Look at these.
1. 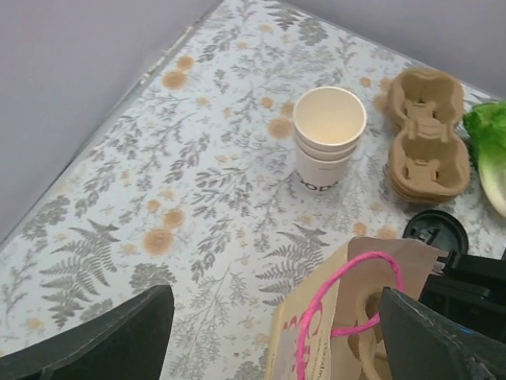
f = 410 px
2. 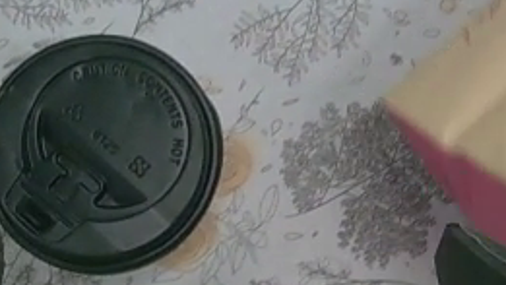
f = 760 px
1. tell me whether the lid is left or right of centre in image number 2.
left
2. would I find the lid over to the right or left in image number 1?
right
